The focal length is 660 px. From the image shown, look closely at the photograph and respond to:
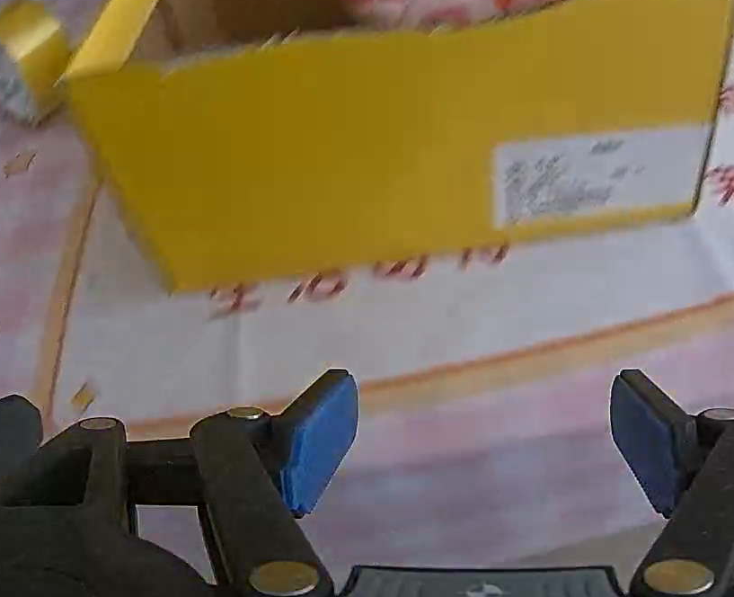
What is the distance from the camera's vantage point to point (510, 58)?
0.210 m

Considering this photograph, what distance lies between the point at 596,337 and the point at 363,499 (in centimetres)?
11.0

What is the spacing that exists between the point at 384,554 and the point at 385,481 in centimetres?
5.1

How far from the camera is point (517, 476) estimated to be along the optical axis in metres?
0.247

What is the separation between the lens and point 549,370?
0.246 meters

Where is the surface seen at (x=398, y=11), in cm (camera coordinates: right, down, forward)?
(1.3, -14.6, 32.2)

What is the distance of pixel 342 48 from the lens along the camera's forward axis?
0.205 meters

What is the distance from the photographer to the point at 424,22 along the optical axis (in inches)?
12.16

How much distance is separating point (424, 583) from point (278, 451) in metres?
0.048

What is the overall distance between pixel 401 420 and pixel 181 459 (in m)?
0.159

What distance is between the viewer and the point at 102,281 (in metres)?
0.319

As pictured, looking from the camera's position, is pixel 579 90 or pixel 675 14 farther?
pixel 579 90

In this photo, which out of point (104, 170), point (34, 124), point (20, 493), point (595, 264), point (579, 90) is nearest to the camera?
point (20, 493)

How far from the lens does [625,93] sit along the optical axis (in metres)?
0.222

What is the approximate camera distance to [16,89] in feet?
1.297

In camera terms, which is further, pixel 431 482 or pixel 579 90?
pixel 431 482

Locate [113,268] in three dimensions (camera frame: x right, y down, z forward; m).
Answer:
(-0.128, -0.012, 0.323)

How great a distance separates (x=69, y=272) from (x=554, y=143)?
247mm

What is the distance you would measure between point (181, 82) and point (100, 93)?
3.1 cm

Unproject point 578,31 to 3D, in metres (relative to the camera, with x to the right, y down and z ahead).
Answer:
(0.068, -0.088, 0.201)

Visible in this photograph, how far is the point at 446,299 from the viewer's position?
0.904 feet

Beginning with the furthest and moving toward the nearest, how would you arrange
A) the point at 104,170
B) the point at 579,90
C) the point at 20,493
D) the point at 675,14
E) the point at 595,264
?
1. the point at 595,264
2. the point at 104,170
3. the point at 579,90
4. the point at 675,14
5. the point at 20,493

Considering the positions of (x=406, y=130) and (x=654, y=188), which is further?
(x=654, y=188)
